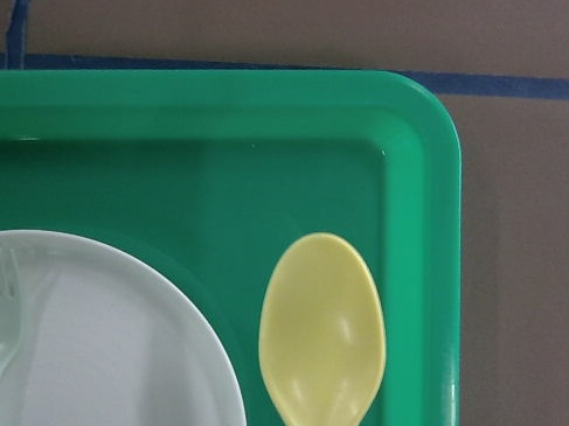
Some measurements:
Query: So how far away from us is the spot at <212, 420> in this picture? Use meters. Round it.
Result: about 0.24m
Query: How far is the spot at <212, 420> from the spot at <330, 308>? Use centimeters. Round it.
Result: about 11cm
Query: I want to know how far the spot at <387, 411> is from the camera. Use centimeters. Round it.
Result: about 25cm
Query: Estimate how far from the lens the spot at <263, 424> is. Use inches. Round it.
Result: about 10in
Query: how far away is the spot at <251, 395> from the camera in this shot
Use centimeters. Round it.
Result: about 25cm
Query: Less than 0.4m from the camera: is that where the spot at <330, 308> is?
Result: yes
